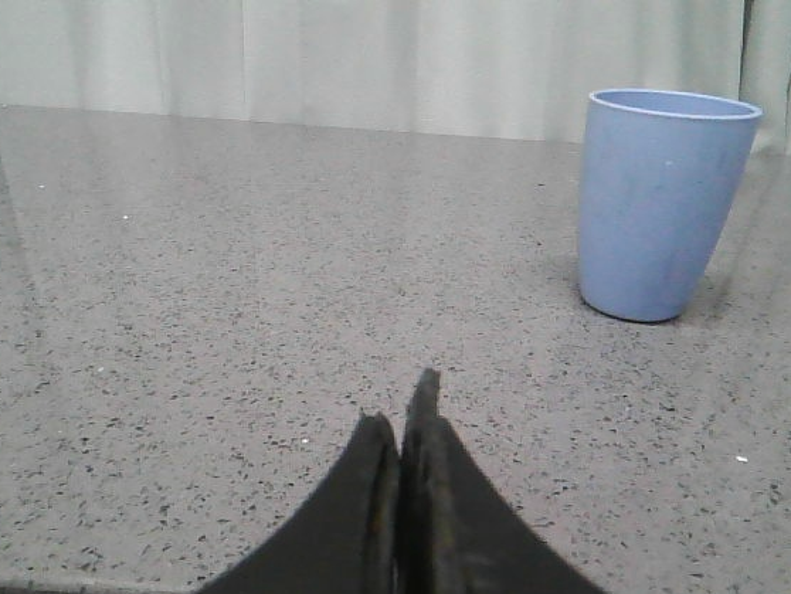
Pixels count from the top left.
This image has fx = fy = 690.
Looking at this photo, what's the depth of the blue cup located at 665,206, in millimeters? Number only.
320
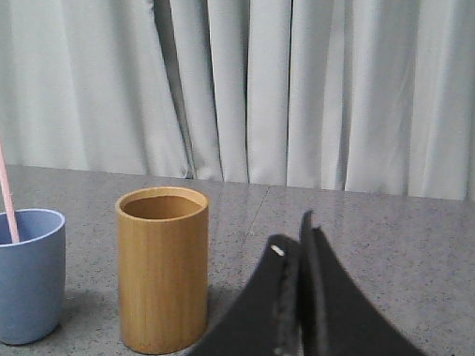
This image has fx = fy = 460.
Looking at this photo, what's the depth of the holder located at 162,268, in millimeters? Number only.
395
